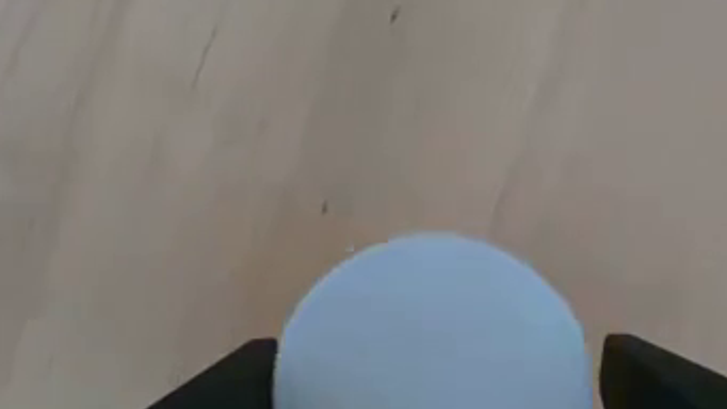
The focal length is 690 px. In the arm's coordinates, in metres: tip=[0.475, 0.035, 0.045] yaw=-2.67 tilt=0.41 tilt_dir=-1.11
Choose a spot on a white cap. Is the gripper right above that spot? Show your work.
White cap: at (433, 395)
Spot straight below the gripper: (451, 373)
Error right in the picture ≈ -0.004 m
Error up in the picture ≈ 0.000 m
Picture right, in the arm's axes = (cos(yaw), sin(yaw)) = (cos(-2.67), sin(-2.67)) = (-0.891, -0.454)
Picture up, in the arm's axes = (-sin(yaw), cos(yaw)) = (0.454, -0.891)
Move = error right * picture right + error up * picture up = -0.004 * (-0.891, -0.454) + 0.000 * (0.454, -0.891) = (0.004, 0.002) m
New position = tip + move = (0.475, 0.035) + (0.004, 0.002) = (0.479, 0.037) m
Distance to move = sqrt(0.004^2 + 0.002^2) = 0.004 m
Lined up (within 0.02 m)? 0.004 < 0.02, so yes
